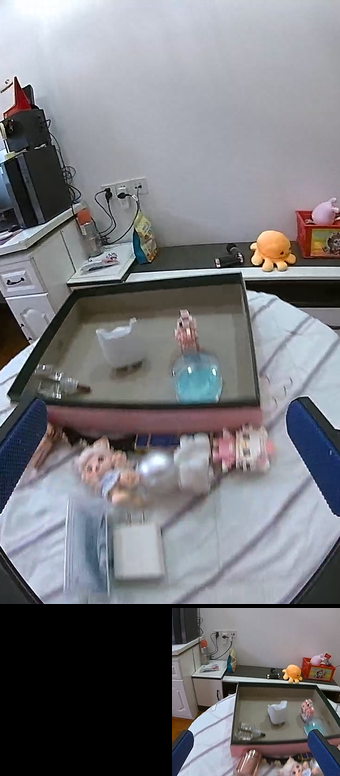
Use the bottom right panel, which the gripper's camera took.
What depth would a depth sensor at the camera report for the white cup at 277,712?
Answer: 34.2 cm, roughly.
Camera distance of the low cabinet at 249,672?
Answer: About 135.5 cm from the camera.
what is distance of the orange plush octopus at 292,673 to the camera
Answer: The orange plush octopus at 292,673 sits about 119.7 cm away.
